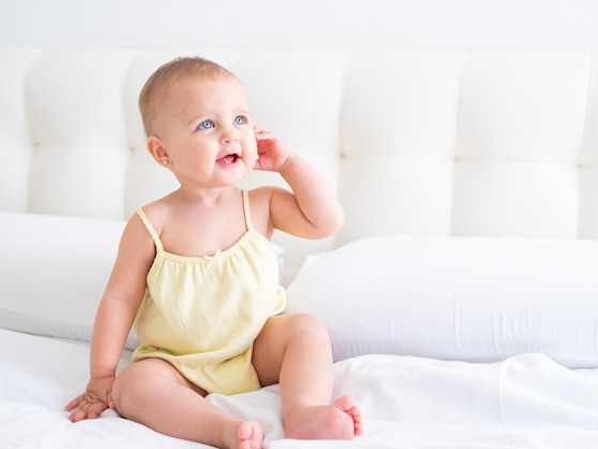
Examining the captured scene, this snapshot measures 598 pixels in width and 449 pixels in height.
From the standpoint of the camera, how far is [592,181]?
5.23 ft

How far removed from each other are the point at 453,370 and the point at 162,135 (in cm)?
58

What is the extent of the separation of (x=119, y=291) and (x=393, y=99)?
726 mm

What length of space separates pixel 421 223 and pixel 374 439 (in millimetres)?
729

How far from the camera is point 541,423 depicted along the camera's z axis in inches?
40.6

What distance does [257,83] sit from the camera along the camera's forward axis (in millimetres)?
1734

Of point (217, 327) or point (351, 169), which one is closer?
point (217, 327)

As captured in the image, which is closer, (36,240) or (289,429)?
(289,429)

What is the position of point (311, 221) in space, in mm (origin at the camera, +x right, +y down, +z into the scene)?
(21, -5, 1310)

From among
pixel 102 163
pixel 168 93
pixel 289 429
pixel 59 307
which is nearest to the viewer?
pixel 289 429

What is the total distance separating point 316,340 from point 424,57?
77 centimetres

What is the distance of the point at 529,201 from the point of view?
1.59 meters

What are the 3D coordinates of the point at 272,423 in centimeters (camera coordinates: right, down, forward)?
(-4, 27, 107)

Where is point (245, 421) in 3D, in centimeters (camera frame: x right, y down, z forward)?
(-7, 25, 100)

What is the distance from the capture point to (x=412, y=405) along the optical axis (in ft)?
3.57

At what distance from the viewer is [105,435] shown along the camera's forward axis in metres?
1.05

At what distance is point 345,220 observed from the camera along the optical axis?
5.53 feet

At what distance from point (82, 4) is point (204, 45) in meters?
0.38

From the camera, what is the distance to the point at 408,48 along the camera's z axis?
1855mm

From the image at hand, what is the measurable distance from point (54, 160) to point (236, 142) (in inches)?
33.0

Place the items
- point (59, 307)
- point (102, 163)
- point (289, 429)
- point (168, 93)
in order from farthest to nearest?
point (102, 163) > point (59, 307) > point (168, 93) > point (289, 429)

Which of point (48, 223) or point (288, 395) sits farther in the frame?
point (48, 223)

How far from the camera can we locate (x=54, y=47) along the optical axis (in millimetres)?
2131
